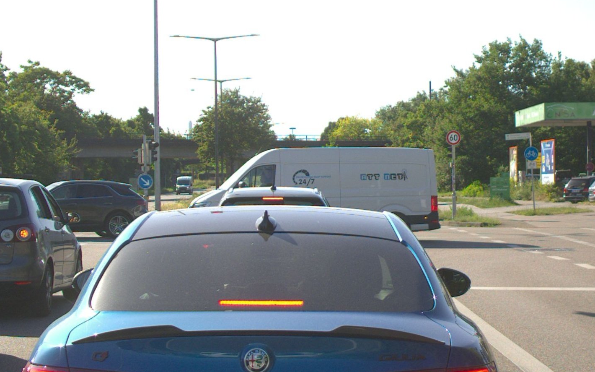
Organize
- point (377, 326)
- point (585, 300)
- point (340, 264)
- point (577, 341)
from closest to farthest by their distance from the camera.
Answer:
1. point (377, 326)
2. point (340, 264)
3. point (577, 341)
4. point (585, 300)

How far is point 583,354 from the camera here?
13120mm

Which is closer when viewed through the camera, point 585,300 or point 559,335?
point 559,335

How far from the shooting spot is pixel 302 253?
190 inches

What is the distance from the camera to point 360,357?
4.57 meters

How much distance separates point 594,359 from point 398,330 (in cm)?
836

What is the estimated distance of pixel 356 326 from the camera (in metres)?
4.89

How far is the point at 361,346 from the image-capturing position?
14.9 feet

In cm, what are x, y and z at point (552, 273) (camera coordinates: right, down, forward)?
(438, 148, 2453)

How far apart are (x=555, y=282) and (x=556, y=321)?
631 centimetres

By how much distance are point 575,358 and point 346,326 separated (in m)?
8.32

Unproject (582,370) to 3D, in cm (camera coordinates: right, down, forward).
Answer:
(239, 153, 1198)

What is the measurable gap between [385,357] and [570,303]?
47.1 ft

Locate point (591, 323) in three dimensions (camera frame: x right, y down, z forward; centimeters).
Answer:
(334, 155, 1623)

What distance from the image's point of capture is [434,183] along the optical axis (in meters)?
38.3

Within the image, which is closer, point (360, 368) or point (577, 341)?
point (360, 368)

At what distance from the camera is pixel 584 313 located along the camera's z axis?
17264 mm

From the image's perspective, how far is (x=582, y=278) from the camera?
23377 mm

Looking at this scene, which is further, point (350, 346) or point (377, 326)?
point (377, 326)

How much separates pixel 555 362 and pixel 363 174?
25629 millimetres

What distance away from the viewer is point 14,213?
16.1 metres

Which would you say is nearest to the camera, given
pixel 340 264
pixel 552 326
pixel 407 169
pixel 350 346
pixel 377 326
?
pixel 350 346

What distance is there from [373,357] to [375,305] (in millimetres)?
479
